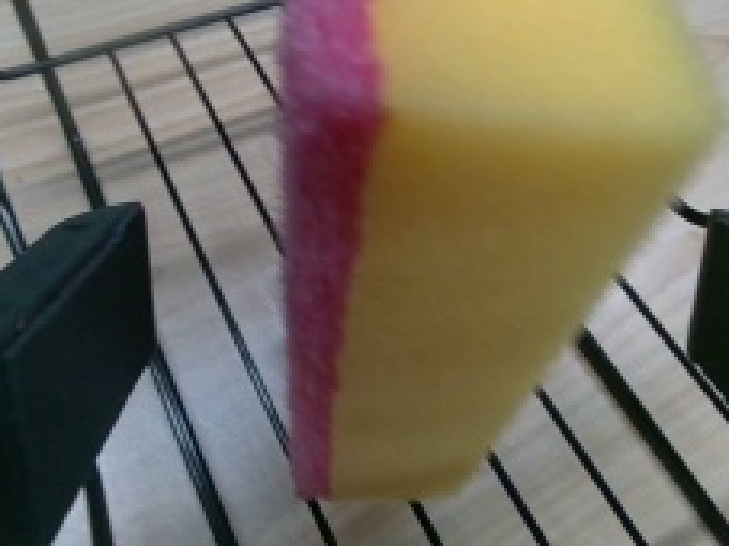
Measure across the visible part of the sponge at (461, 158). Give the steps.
Physical span ≈ 2.8 cm
Opposite edges: (284, 158), (695, 158)
Apparent span = 695 - 284 = 411 px
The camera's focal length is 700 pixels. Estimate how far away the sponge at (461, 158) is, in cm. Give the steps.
Distance = focal length × physical span / apparent span = 700 × 2.8 / 411 = 4.8 cm
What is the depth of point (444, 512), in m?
0.165
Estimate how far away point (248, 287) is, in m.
0.194
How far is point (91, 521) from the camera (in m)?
0.158
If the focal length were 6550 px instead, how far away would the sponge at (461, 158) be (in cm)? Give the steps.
Distance = focal length × physical span / apparent span = 6550 × 2.8 / 411 = 44.6 cm
